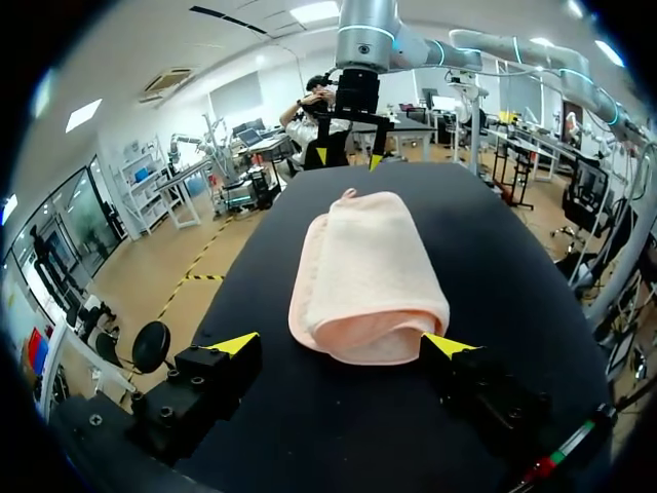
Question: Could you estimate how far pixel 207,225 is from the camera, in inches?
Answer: Maybe 92.9 in.

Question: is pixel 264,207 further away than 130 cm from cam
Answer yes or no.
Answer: Yes.

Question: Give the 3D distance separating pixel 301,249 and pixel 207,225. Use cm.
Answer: roughly 249.2 cm

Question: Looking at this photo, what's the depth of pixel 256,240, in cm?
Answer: Maybe 49.1 cm.

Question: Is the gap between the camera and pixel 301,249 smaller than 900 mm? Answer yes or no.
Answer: Yes.

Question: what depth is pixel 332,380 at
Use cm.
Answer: Roughly 22.7 cm.

